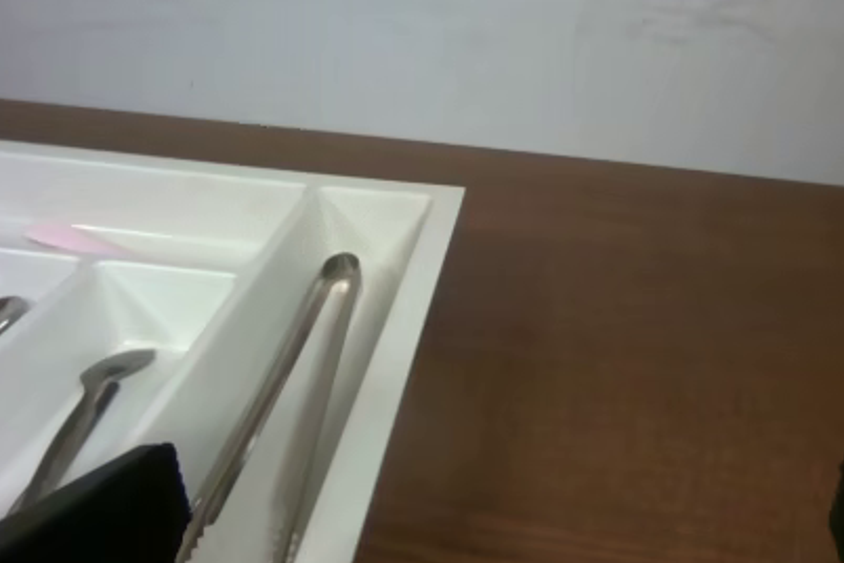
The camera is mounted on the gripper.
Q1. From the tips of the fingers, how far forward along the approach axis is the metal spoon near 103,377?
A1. About 20.4 cm.

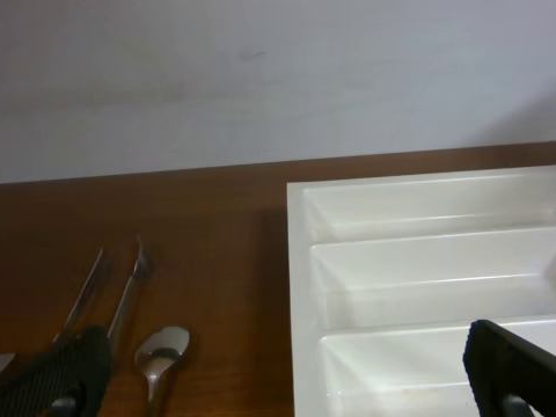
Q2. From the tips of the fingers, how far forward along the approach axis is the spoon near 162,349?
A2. About 15.3 cm.

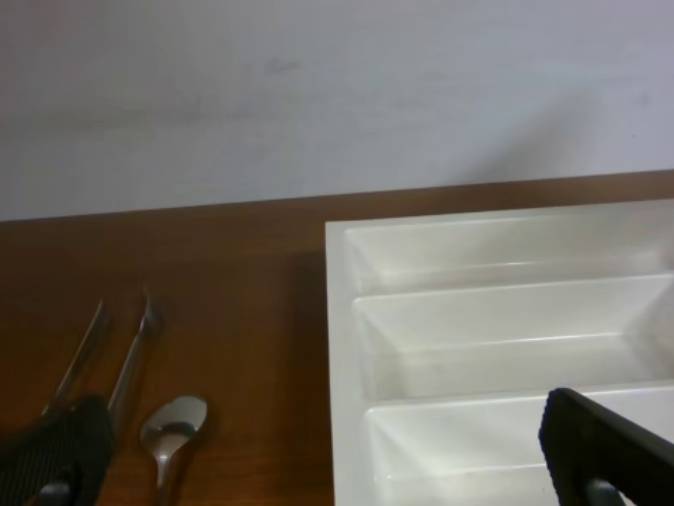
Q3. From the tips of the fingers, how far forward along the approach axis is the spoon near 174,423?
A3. About 15.3 cm.

